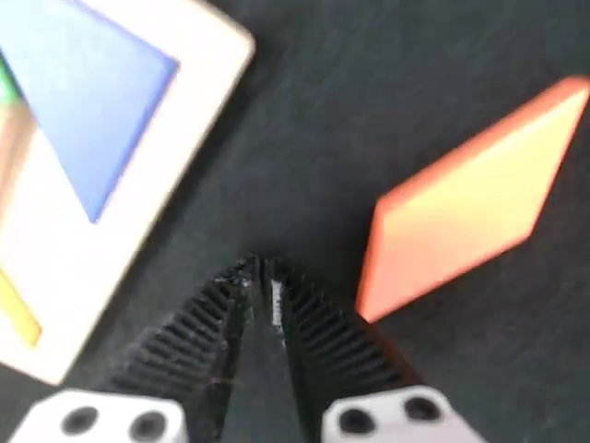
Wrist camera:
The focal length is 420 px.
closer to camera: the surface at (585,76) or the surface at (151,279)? the surface at (585,76)
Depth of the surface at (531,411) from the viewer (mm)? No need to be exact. about 143 mm
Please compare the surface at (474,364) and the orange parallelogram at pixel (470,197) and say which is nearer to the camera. the orange parallelogram at pixel (470,197)
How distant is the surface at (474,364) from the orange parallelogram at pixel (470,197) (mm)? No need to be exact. about 65 mm
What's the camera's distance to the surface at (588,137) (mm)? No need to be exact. about 97 mm
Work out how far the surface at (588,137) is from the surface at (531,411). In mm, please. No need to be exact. about 97 mm
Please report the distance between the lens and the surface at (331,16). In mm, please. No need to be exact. about 86 mm
